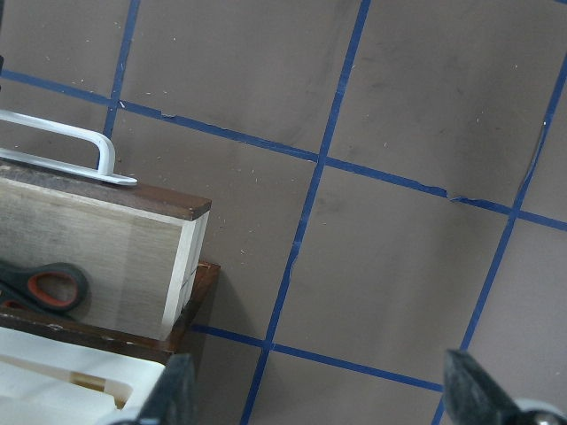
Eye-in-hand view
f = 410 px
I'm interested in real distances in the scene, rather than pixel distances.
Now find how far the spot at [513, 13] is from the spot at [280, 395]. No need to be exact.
about 52 cm

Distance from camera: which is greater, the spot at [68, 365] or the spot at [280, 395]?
the spot at [280, 395]

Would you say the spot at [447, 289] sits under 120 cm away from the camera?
yes

